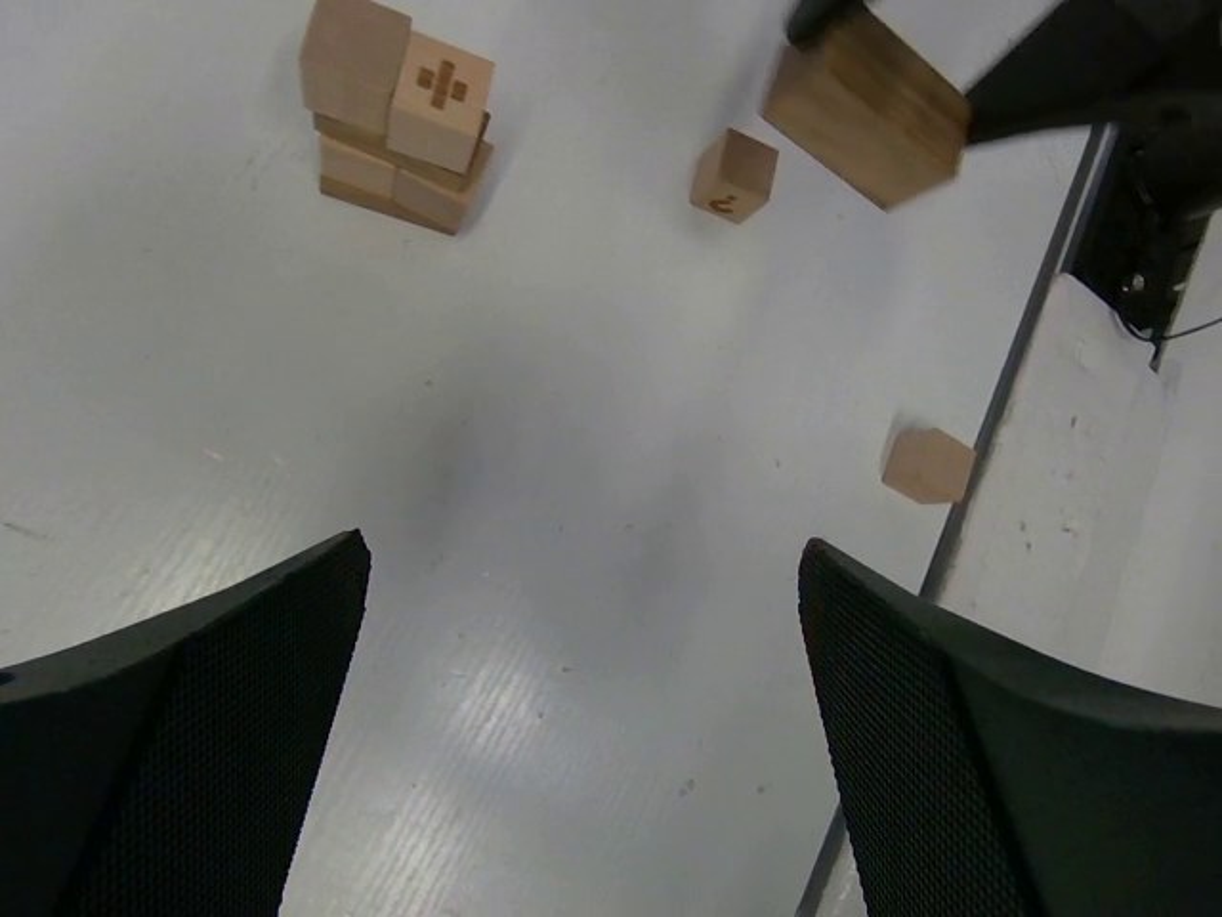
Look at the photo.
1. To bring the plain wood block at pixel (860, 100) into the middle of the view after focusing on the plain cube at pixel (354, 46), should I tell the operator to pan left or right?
right
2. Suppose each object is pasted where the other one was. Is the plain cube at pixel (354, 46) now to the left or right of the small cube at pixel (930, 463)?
right
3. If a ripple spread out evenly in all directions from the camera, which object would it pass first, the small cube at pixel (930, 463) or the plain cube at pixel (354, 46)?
the plain cube
